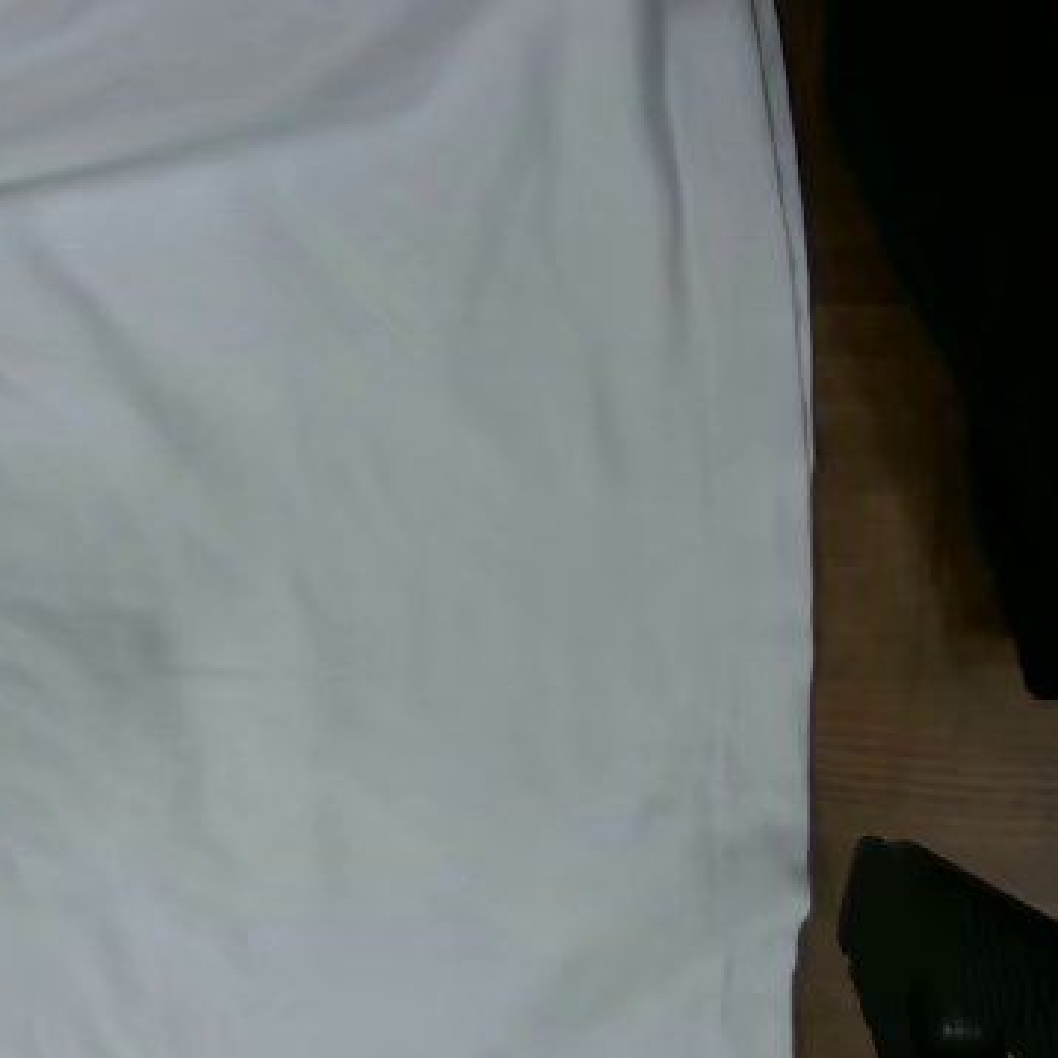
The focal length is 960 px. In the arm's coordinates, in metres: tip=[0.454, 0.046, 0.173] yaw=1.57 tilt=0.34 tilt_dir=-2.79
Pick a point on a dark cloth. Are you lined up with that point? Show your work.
Dark cloth: at (979, 113)
Spot straight below the gripper: (508, 584)
Offset right in the picture ≈ 0.105 m
Offset up in the picture ≈ 0.116 m
Picture right, in the arm's axes = (cos(yaw), sin(yaw)) = (cos(1.57), sin(1.57)) = (0.001, 1.000)
Picture up, in the arm's axes = (-sin(yaw), cos(yaw)) = (-1.000, 0.001)
Move = offset right × picture right + offset up × picture up = 0.105 × (0.001, 1.000) + 0.116 × (-1.000, 0.001) = (-0.116, 0.105) m
New position = tip + move = (0.454, 0.046) + (-0.116, 0.105) = (0.338, 0.151) m
Length of the move = √((-0.116)² + 0.105²) = 0.156 m
Lined up (within 0.02 m)? 0.156 ≥ 0.02, so no
